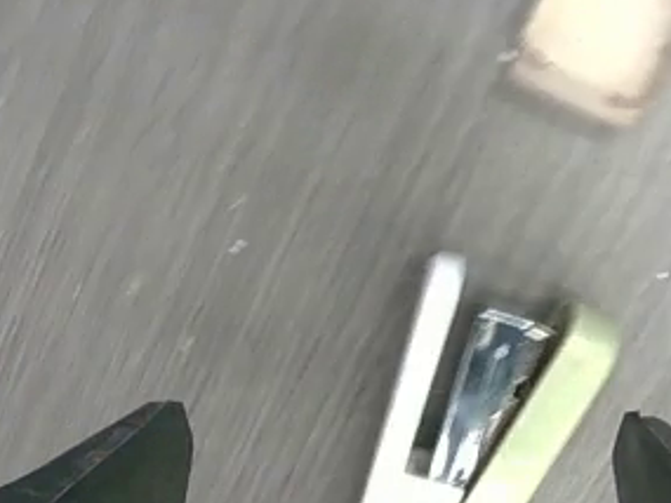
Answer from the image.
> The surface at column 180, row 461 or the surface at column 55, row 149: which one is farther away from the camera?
surface at column 55, row 149
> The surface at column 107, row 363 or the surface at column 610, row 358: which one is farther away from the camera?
surface at column 107, row 363
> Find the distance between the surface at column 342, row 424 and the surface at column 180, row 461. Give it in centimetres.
14.8
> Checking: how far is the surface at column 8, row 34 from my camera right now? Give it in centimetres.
26.9
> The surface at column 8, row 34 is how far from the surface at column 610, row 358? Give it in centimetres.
18.9
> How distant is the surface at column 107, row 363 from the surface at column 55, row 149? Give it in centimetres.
6.5
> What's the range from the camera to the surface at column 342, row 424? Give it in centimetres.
28.3
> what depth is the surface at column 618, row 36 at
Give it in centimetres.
25.2
